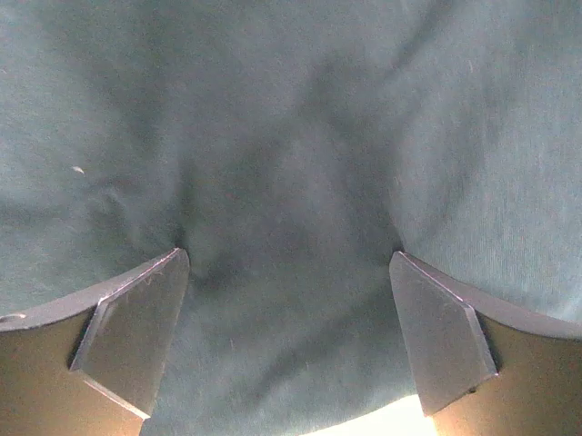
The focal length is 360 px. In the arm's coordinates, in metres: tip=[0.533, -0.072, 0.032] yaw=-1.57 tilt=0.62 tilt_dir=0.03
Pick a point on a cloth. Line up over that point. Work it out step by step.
Cloth: at (292, 141)
Going straight down, the gripper lands at: (286, 250)
Offset right in the picture ≈ 0.002 m
Offset up in the picture ≈ 0.048 m
Picture right, in the arm's axes = (cos(yaw), sin(yaw)) = (cos(-1.57), sin(-1.57)) = (0.001, -1.000)
Picture up, in the arm's axes = (-sin(yaw), cos(yaw)) = (1.000, 0.001)
Move = offset right × picture right + offset up × picture up = 0.002 × (0.001, -1.000) + 0.048 × (1.000, 0.001) = (0.048, -0.002) m
New position = tip + move = (0.533, -0.072) + (0.048, -0.002) = (0.581, -0.074) m
Length of the move = √(0.048² + (-0.002)²) = 0.048 m
Lined up already (within 0.02 m)? 0.048 ≥ 0.02, so no
